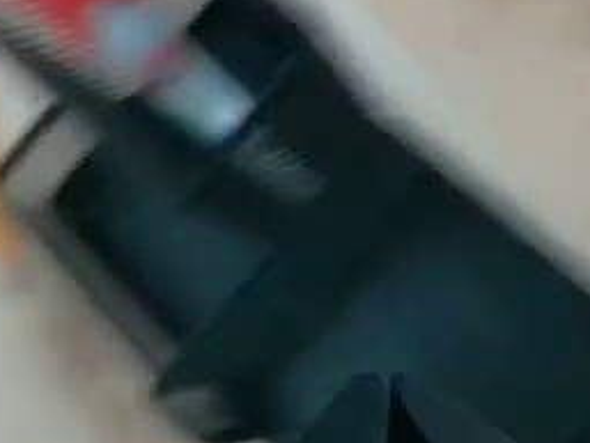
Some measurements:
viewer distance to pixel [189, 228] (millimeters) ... 274
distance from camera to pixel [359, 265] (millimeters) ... 249
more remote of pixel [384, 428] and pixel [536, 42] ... pixel [536, 42]
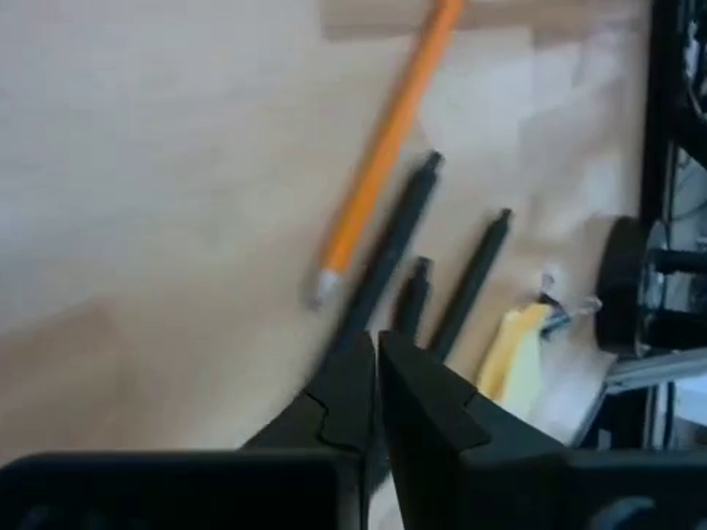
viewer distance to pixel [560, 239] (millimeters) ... 353
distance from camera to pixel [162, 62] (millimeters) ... 106
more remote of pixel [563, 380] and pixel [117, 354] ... pixel [563, 380]
